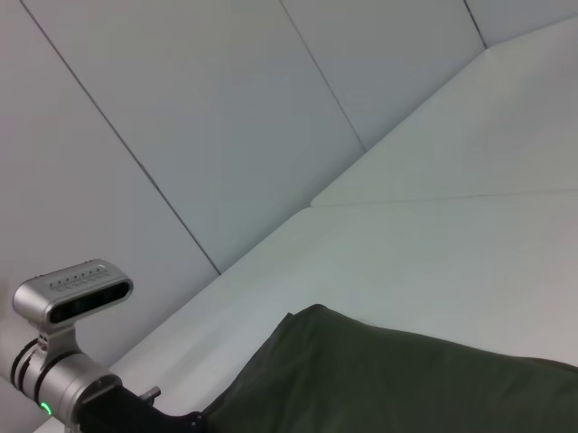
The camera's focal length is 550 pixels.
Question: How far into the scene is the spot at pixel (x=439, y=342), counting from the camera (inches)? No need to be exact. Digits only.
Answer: 17

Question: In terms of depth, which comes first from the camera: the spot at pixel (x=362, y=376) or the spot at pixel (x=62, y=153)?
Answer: spot at pixel (x=362, y=376)

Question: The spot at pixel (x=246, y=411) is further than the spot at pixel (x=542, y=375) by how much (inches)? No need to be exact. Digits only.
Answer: 6

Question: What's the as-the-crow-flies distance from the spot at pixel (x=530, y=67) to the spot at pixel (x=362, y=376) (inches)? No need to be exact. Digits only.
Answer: 28

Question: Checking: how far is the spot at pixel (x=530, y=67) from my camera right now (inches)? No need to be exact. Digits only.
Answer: 37

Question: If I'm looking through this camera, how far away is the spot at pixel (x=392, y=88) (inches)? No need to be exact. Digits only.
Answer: 44

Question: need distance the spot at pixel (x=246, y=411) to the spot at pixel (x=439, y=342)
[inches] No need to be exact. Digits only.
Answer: 7

